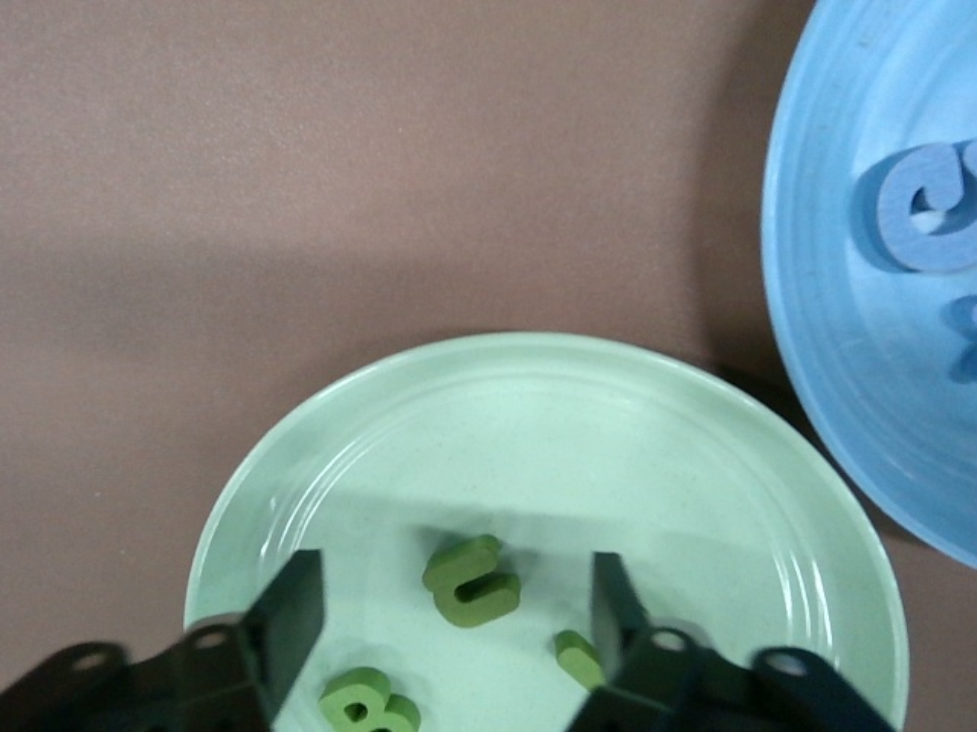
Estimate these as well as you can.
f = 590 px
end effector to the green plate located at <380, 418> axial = 0.8 centimeters
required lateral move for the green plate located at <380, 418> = left
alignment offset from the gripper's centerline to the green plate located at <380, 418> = left by 2.2 centimeters and up by 4.9 centimeters
